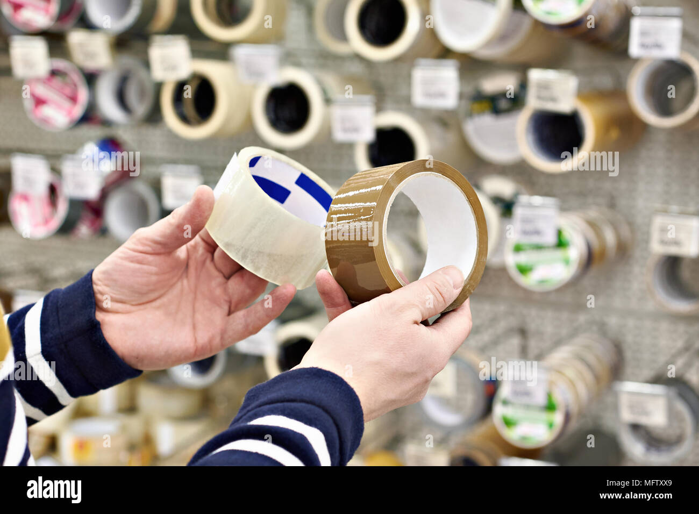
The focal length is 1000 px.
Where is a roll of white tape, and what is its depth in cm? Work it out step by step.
Position in the image: (272, 216)
Edges: (241, 149), (305, 286)
Size in the image = sqrt((305 - 241)^2 + (286 - 149)^2) = 151 px
Physical size: about 10.2 cm
Depth = focal length * physical size / size in the image = 1000 * 10.2 / 151 = 67.5 cm
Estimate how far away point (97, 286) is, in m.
0.691
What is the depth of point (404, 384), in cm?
58.9
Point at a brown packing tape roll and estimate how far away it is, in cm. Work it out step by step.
Position in the image: (371, 225)
Edges: (325, 241), (483, 214)
Size in the image = sqrt((483 - 325)^2 + (241 - 214)^2) = 160 px
Physical size: about 10.2 cm
Depth = focal length * physical size / size in the image = 1000 * 10.2 / 160 = 63.8 cm
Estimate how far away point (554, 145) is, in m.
0.930
